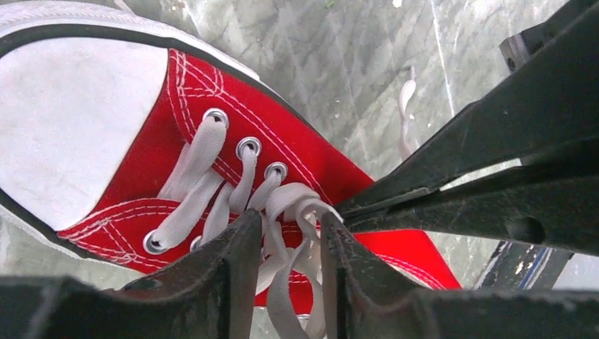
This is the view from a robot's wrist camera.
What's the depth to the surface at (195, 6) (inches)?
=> 6 inches
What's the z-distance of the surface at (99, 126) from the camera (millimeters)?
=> 109 millimeters
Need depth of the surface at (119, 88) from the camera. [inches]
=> 4 inches
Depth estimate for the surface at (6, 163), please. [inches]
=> 4 inches
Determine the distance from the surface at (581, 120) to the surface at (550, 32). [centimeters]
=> 4 centimeters
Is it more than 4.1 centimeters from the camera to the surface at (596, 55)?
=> yes
